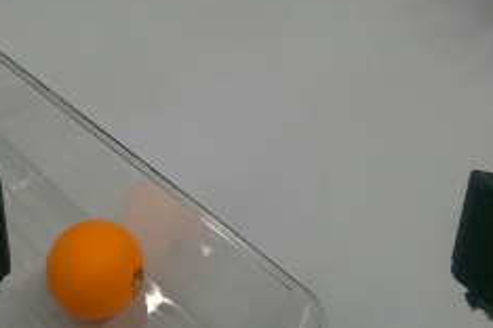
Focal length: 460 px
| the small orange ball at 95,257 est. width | 4 centimetres. |
